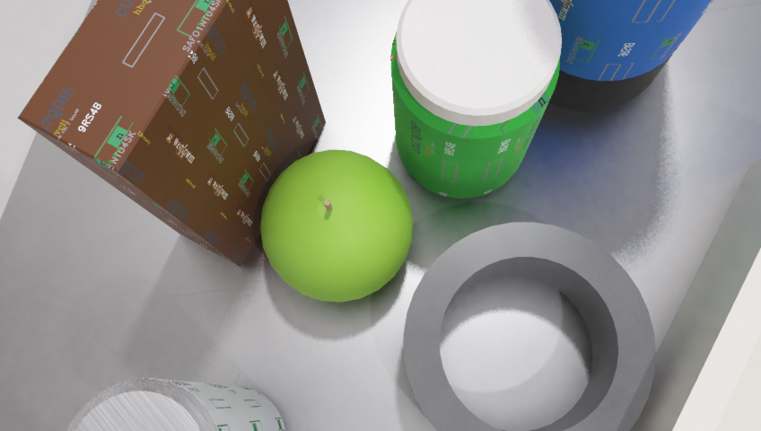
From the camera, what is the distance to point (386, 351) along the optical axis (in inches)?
14.79

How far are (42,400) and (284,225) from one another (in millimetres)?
159

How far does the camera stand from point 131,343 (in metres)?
0.382

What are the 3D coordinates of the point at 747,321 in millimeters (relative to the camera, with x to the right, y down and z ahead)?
(144, 42, 298)

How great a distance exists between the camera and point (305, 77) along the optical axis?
0.340 meters

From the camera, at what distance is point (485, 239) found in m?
0.338

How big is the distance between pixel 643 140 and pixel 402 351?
16.6 centimetres

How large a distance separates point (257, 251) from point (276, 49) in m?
0.129

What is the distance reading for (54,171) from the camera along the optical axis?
0.405m

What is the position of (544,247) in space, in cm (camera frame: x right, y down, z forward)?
(7.2, 1.4, 33.6)

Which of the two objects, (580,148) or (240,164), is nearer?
(240,164)

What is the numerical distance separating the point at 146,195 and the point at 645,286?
0.811 feet

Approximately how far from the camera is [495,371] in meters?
0.371

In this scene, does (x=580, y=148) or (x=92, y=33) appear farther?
(x=580, y=148)

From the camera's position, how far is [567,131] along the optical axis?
0.398 m

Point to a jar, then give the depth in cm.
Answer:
(471, 89), 28.2 cm

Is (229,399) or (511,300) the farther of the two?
(511,300)

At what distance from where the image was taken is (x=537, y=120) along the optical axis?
0.313 m
